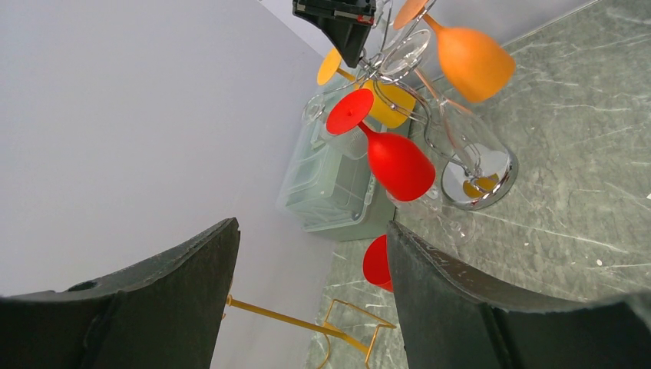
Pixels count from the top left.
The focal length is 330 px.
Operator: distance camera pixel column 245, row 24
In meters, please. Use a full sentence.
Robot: Pixel column 245, row 24 is at a depth of 0.858 m.
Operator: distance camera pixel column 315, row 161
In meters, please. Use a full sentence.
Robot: Pixel column 315, row 161 is at a depth of 0.743 m.
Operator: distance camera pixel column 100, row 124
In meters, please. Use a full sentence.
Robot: Pixel column 100, row 124 is at a depth of 0.628 m.
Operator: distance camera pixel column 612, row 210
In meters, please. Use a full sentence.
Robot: Pixel column 612, row 210 is at a depth of 0.452 m.
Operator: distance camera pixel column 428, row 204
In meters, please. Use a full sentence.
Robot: Pixel column 428, row 204 is at a depth of 0.554 m.
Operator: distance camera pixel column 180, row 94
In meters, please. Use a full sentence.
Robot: Pixel column 180, row 94 is at a depth of 0.727 m.
